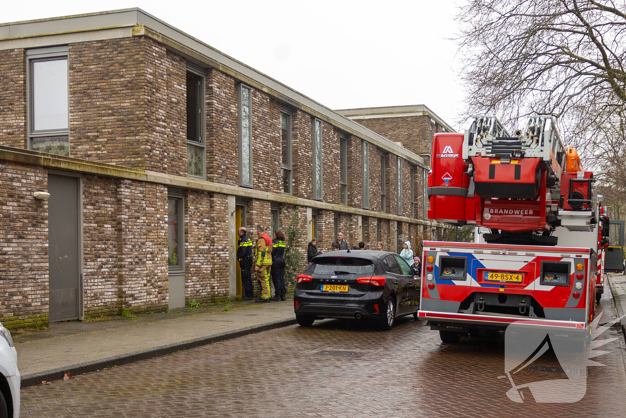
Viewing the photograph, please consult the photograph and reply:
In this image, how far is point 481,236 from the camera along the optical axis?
442 inches

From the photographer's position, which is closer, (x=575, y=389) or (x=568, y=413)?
(x=568, y=413)

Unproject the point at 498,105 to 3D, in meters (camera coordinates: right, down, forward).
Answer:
(4.44, -2.49, 15.88)

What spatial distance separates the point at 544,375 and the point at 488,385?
126 centimetres

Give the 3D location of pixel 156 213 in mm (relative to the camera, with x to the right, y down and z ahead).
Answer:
(-3541, 97, 15023)

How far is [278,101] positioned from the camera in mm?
21553

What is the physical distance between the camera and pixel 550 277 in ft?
31.2

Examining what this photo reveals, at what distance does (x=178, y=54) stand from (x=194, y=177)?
3.09 m

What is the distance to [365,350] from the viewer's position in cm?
1032

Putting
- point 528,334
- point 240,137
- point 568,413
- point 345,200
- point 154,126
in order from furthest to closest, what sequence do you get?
1. point 345,200
2. point 240,137
3. point 154,126
4. point 528,334
5. point 568,413

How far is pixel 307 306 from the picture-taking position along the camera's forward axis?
495 inches

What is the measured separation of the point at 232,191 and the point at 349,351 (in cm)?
879

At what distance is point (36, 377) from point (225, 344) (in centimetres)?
374

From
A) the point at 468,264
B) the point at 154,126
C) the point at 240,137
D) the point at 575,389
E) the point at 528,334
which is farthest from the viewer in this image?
the point at 240,137

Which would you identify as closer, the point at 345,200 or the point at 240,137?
the point at 240,137

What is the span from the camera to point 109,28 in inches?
581

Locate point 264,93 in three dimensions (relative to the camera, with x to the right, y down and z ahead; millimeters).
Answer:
(-1498, -3538, 20398)

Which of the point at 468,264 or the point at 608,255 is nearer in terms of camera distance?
the point at 468,264

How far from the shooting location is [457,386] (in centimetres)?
773

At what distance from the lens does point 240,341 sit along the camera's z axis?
11.3 metres

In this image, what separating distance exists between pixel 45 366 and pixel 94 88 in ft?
27.3

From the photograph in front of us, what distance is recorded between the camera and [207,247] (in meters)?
17.2

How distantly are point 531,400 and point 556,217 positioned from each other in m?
3.94
